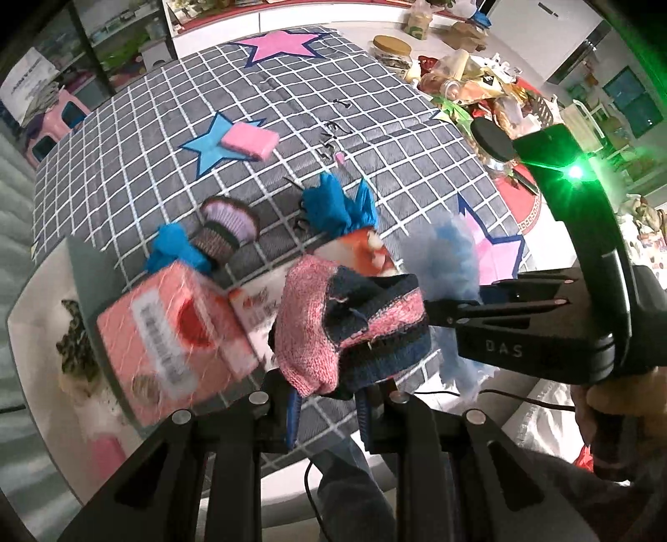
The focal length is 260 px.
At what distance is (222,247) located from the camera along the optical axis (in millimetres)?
234

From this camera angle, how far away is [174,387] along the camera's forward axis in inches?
4.47

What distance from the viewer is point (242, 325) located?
20.6 centimetres

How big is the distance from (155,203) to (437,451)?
0.373 meters

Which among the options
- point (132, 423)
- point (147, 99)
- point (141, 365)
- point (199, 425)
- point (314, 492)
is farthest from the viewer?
point (314, 492)

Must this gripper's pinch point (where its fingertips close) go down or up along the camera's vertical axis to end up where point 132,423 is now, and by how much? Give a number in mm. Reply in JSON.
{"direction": "down", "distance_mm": 84}

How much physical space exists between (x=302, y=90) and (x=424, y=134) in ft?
0.706

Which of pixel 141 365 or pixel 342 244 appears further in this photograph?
pixel 342 244

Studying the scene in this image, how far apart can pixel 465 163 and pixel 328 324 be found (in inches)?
16.31

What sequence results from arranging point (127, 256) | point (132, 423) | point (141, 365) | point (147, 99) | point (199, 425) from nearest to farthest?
point (199, 425) → point (141, 365) → point (132, 423) → point (127, 256) → point (147, 99)

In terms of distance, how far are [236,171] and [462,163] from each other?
35.0 centimetres

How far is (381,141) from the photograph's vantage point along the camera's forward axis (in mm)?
329

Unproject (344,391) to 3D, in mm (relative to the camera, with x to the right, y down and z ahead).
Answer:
(6, 37, 84)

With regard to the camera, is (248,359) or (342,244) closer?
(248,359)

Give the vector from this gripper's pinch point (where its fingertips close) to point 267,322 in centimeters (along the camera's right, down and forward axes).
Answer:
(-4.9, -0.3, 7.8)

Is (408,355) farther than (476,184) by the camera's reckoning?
No

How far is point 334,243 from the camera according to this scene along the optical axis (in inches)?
9.07

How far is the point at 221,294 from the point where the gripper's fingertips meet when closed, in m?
0.112

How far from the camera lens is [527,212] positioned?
59.4cm

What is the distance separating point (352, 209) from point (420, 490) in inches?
9.88

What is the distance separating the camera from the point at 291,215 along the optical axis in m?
0.295

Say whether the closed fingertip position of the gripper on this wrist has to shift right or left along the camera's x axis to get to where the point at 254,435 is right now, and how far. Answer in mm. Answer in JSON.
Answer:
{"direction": "left", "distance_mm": 21}

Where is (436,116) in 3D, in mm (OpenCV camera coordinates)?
(198, -306, 362)

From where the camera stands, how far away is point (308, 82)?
0.343 metres

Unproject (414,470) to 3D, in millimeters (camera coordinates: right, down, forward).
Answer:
(21, 45, 48)

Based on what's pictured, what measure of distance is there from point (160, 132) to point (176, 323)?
36.7 centimetres

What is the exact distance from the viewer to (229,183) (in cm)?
29.3
